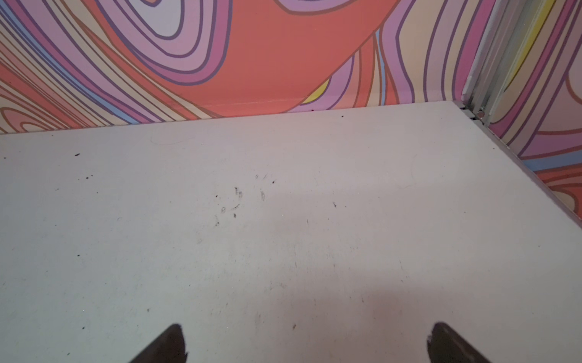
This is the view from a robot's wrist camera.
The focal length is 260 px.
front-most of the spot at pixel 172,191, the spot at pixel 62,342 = the spot at pixel 62,342
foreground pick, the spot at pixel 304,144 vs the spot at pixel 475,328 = the spot at pixel 475,328
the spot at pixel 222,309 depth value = 0.18 m
